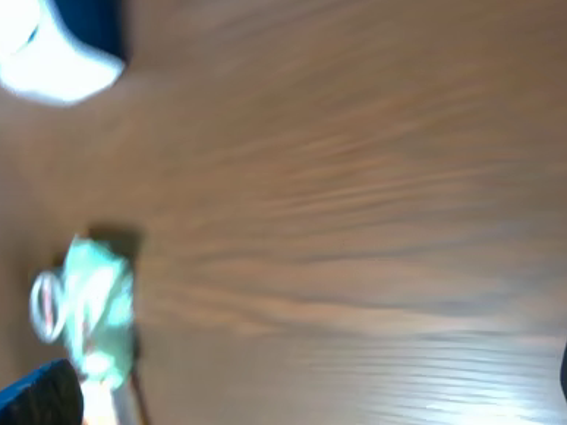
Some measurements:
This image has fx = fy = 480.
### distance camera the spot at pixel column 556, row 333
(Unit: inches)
Maybe 8.6 in.

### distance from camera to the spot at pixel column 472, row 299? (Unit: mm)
About 240 mm from the camera.

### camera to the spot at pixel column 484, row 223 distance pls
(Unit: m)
It's 0.233 m away.

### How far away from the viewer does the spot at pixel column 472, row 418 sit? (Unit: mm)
It's roughly 245 mm from the lens.

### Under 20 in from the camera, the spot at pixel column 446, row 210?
yes

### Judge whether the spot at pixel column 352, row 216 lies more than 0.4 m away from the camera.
no

